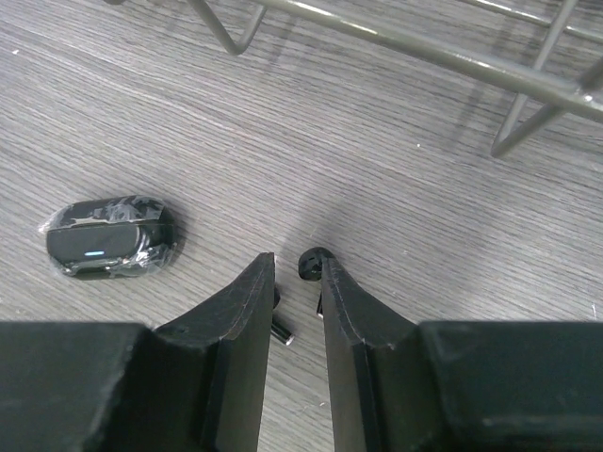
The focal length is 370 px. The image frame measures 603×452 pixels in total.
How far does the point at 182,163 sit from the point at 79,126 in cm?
6.8

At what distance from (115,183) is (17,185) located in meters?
0.064

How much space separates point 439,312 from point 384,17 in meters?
0.138

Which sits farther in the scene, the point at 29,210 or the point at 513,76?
the point at 29,210

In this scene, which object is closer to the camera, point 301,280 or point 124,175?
point 301,280

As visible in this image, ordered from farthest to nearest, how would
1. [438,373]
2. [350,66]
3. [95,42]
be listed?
1. [95,42]
2. [350,66]
3. [438,373]

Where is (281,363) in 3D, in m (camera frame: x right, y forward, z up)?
(-0.010, 0.171, -0.064)

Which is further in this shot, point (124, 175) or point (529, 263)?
point (124, 175)

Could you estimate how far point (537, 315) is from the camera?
151 mm

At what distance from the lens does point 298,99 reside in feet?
0.588

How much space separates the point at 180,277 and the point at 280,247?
0.054 m

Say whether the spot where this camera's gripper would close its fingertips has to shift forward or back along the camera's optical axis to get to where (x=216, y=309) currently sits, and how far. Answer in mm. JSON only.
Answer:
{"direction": "back", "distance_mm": 59}

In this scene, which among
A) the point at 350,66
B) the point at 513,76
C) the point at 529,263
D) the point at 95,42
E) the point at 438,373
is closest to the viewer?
the point at 438,373

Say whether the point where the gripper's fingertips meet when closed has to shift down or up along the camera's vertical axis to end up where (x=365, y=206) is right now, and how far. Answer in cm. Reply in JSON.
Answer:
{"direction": "up", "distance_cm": 2.7}

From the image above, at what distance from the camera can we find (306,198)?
0.573ft

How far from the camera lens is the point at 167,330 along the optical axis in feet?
0.242

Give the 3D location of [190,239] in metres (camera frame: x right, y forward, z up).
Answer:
(-0.056, 0.185, -0.007)

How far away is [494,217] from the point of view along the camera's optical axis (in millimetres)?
158

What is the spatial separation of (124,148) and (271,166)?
0.083m

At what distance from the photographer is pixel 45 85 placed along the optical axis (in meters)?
0.210

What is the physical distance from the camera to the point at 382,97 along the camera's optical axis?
0.561ft

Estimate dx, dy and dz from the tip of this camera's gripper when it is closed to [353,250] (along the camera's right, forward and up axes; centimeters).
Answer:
(2.6, 1.9, 0.6)

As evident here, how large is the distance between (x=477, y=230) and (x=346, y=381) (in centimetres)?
11.5

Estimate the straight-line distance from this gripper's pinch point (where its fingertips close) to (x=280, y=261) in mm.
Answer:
27

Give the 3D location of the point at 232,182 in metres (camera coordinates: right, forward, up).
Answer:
(-0.035, 0.183, 0.021)

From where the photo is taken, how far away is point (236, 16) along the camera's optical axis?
0.620 feet

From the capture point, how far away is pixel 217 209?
0.183 meters
